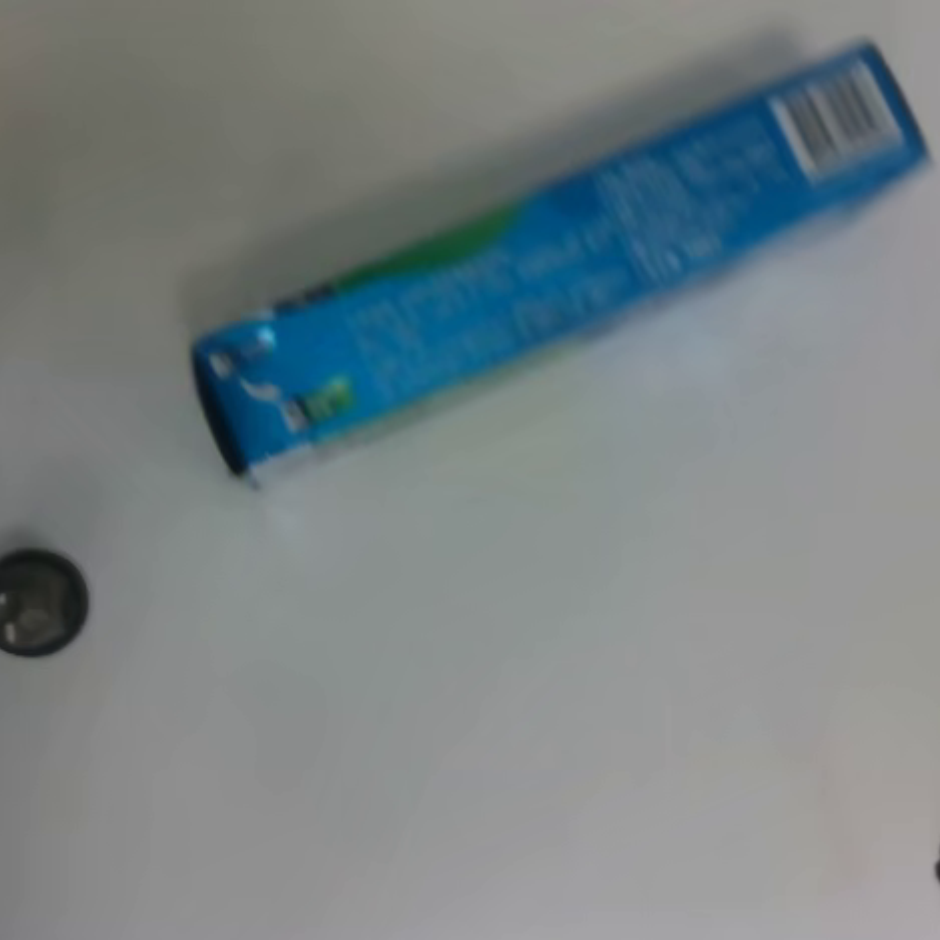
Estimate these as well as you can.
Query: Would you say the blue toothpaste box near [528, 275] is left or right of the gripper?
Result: right
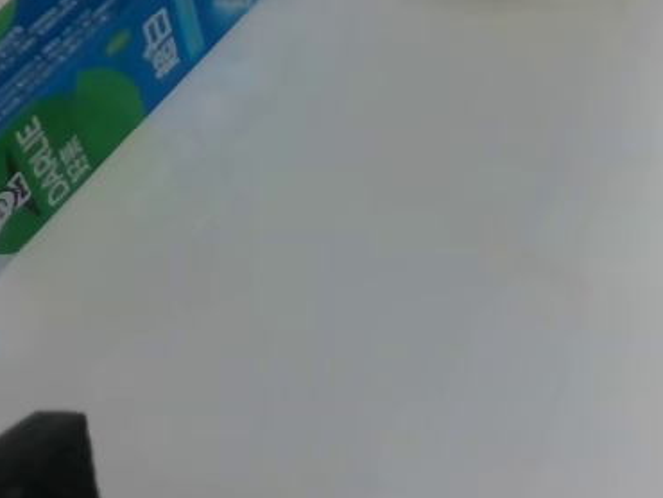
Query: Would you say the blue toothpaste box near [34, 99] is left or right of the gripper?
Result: left
